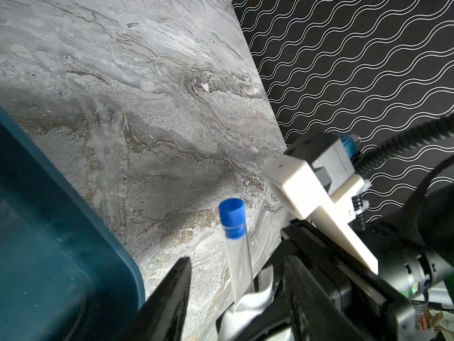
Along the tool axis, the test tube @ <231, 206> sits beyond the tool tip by 3.0 cm.
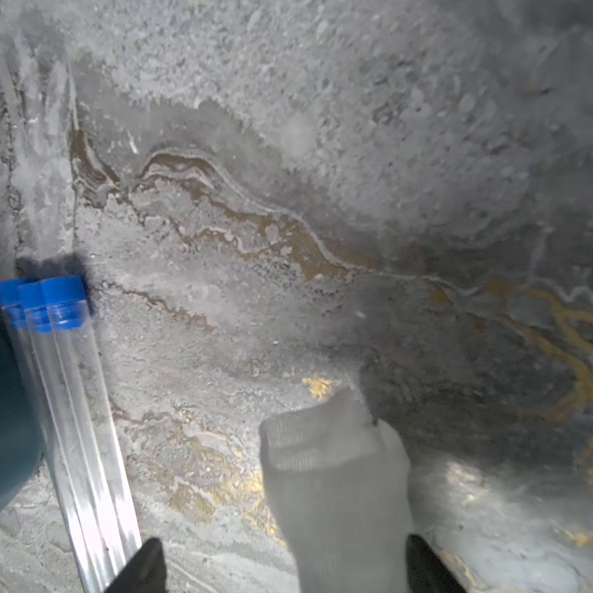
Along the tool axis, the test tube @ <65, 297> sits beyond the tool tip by 9.0 cm.
